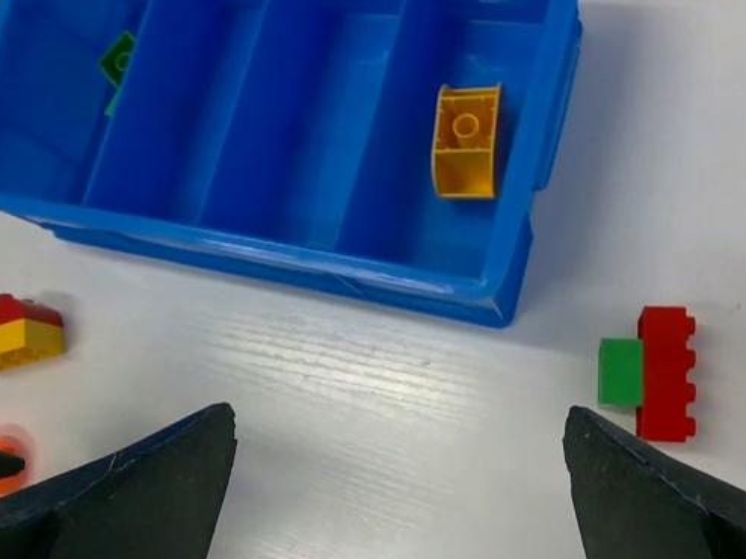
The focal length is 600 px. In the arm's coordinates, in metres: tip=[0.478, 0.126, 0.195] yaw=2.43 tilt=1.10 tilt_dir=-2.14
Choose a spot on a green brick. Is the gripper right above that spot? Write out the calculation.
Green brick: at (622, 355)
Where the gripper would land: (502, 446)
Gap right in the image ≈ 0.063 m
Gap up in the image ≈ 0.041 m
Image right, in the arm's axes = (cos(yaw), sin(yaw)) = (cos(2.43), sin(2.43)) = (-0.757, 0.653)
Image up, in the arm's axes = (-sin(yaw), cos(yaw)) = (-0.653, -0.757)
Move = gap right × image right + gap up × image up = 0.063 × (-0.757, 0.653) + 0.041 × (-0.653, -0.757) = (-0.074, 0.010) m
New position = tip + move = (0.478, 0.126) + (-0.074, 0.010) = (0.404, 0.136) m
Length of the move = √((-0.074)² + 0.010²) = 0.075 m
Lined up (within 0.02 m)? 0.075 ≥ 0.02, so no
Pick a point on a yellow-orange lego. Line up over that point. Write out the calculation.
Yellow-orange lego: at (468, 114)
Where the gripper would land: (502, 446)
Gap right in the image ≈ -0.008 m
Gap up in the image ≈ 0.173 m
Image right, in the arm's axes = (cos(yaw), sin(yaw)) = (cos(2.43), sin(2.43)) = (-0.757, 0.653)
Image up, in the arm's axes = (-sin(yaw), cos(yaw)) = (-0.653, -0.757)
Move = gap right × image right + gap up × image up = -0.008 × (-0.757, 0.653) + 0.173 × (-0.653, -0.757) = (-0.107, -0.136) m
New position = tip + move = (0.478, 0.126) + (-0.107, -0.136) = (0.371, -0.010) m
Length of the move = √((-0.107)² + (-0.136)²) = 0.173 m
Lined up before the move (within 0.02 m)? 0.173 ≥ 0.02, so no
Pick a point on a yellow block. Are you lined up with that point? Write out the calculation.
Yellow block: at (11, 345)
Where the gripper would land: (502, 446)
Gap right in the image ≈ -0.311 m
Gap up in the image ≈ 0.065 m
Image right, in the arm's axes = (cos(yaw), sin(yaw)) = (cos(2.43), sin(2.43)) = (-0.757, 0.653)
Image up, in the arm's axes = (-sin(yaw), cos(yaw)) = (-0.653, -0.757)
Move = gap right × image right + gap up × image up = -0.311 × (-0.757, 0.653) + 0.065 × (-0.653, -0.757) = (0.193, -0.252) m
New position = tip + move = (0.478, 0.126) + (0.193, -0.252) = (0.671, -0.126) m
Length of the move = √(0.193² + (-0.252)²) = 0.317 m
Lined up (within 0.02 m)? 0.317 ≥ 0.02, so no
